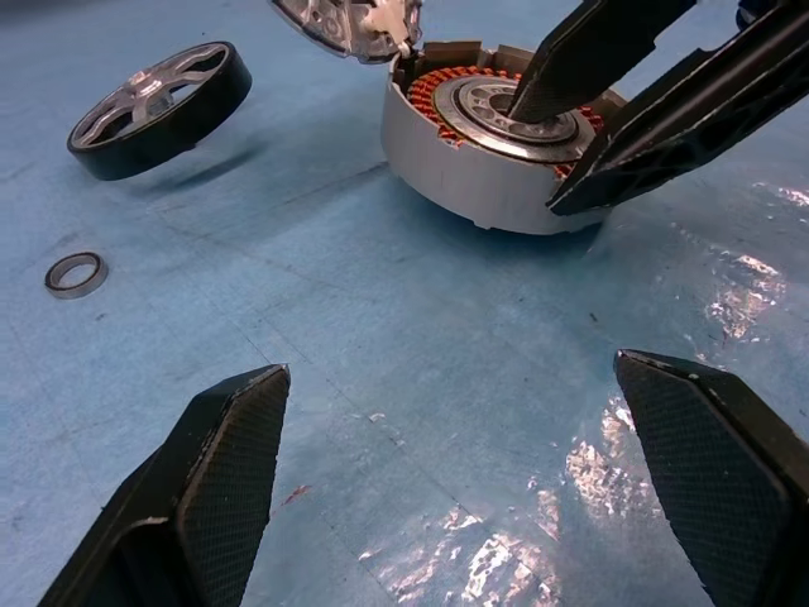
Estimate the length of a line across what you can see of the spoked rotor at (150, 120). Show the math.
Physical span ≈ 8.1 cm
Endpoints: (87, 170), (237, 53)
Apparent span = sqrt((237 - 87)^2 + (170 - 53)^2) = 190 px
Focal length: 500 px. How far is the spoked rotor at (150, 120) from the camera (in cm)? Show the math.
Distance = focal length * physical span / apparent span = 500 * 8.1 / 190 = 21.3 cm
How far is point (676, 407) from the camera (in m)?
0.081
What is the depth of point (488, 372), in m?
0.146
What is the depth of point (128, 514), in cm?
6.1
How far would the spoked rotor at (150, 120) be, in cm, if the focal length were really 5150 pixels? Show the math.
Distance = focal length * physical span / apparent span = 5150 * 8.1 / 190 = 219.6 cm
